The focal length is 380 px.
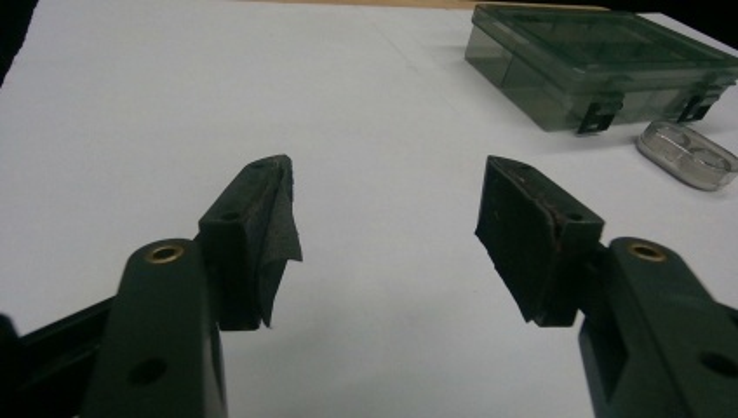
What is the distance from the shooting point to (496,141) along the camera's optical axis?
265mm

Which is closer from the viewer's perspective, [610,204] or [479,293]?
[479,293]

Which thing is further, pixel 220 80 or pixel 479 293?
pixel 220 80

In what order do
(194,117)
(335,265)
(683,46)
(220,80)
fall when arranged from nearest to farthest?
(335,265) → (194,117) → (220,80) → (683,46)

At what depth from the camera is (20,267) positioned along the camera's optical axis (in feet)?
0.484

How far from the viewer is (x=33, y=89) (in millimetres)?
228

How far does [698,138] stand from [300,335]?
12.43 inches

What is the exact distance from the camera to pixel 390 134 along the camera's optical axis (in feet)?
0.824

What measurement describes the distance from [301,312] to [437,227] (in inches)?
3.30

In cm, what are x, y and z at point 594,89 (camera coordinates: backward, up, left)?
(-26.1, 8.3, -15.6)

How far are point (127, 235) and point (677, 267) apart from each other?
0.619 feet

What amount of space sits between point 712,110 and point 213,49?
0.464 metres

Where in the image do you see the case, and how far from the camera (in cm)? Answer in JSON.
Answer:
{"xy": [688, 155], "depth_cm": 25.7}

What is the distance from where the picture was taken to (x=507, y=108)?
30.2cm

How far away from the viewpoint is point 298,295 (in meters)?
0.158

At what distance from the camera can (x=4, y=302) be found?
13.7 centimetres

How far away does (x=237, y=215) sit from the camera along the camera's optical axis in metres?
0.077

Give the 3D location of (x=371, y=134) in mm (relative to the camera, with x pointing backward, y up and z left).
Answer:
(-248, 49, -1)
